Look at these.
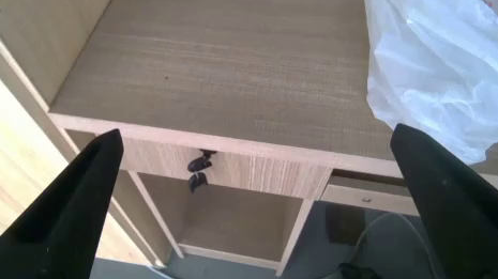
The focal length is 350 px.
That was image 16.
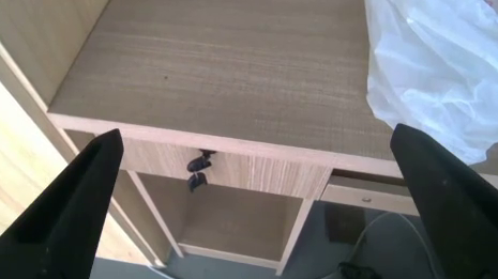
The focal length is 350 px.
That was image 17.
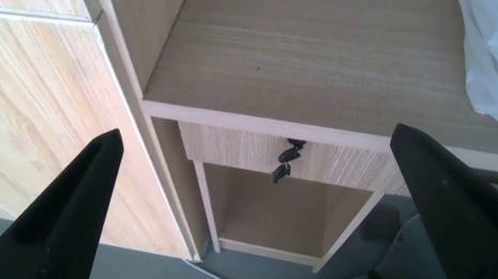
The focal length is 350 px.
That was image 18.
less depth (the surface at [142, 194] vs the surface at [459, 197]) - The surface at [459, 197]
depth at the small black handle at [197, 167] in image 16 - 0.39 m
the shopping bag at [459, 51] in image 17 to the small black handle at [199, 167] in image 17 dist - 0.26 m
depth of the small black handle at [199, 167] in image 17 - 0.38 m
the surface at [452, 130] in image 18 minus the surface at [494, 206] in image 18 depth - 0.26 m
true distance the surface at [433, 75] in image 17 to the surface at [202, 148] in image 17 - 0.22 m
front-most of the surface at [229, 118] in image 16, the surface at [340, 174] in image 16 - The surface at [229, 118] in image 16
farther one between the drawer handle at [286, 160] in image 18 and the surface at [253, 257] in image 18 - The surface at [253, 257] in image 18
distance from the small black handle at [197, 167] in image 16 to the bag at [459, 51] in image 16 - 0.26 m
